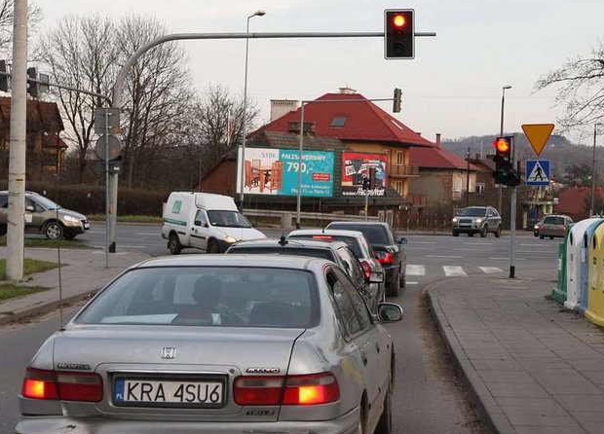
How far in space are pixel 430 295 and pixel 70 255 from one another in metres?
12.3

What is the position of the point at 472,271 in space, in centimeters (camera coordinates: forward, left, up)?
(2987, -519, -167)

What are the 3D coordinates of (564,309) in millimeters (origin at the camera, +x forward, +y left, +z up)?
(16607, -4446, -1576)

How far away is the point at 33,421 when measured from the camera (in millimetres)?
4739

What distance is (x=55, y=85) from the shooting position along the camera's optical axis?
3110 centimetres

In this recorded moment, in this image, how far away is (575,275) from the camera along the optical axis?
16.3 metres

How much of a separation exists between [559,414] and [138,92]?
6341 cm

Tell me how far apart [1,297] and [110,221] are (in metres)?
9.78

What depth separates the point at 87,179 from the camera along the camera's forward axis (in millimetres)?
76572

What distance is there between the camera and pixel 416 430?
7.69m

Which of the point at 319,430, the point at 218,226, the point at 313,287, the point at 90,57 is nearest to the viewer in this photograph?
the point at 319,430

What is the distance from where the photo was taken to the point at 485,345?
472 inches

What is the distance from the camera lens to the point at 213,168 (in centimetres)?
8011

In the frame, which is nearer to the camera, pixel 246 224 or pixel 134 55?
pixel 134 55

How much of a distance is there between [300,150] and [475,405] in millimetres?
47211

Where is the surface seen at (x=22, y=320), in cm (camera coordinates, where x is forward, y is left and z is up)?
(1498, 419, -156)

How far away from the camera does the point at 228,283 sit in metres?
5.60

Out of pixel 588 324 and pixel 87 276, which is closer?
pixel 588 324

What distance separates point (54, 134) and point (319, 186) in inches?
898

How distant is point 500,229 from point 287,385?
57.8 m

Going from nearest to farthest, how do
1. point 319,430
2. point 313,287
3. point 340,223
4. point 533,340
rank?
point 319,430, point 313,287, point 533,340, point 340,223

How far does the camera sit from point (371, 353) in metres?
6.13

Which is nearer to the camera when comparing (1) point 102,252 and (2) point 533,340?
(2) point 533,340
